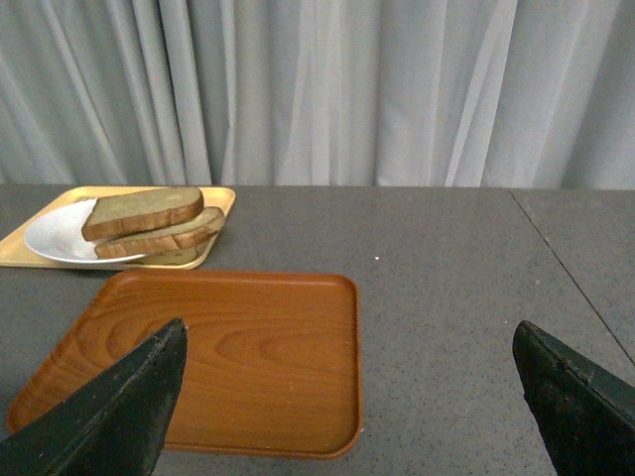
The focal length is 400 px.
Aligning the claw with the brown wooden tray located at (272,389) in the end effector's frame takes fifty-one millimetres to the left and two hundred thirty-two millimetres down.
